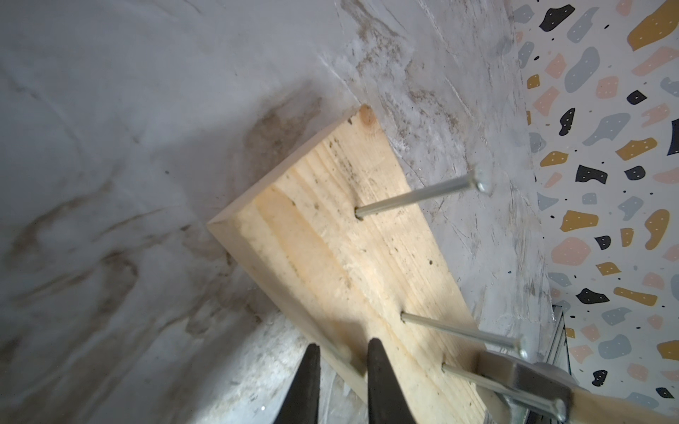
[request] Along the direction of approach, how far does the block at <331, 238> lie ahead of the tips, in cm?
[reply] Roughly 1.3 centimeters.
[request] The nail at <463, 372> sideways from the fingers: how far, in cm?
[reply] Something like 7.0 centimeters right.
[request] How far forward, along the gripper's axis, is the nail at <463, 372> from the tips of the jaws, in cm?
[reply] Around 1.9 centimeters forward.
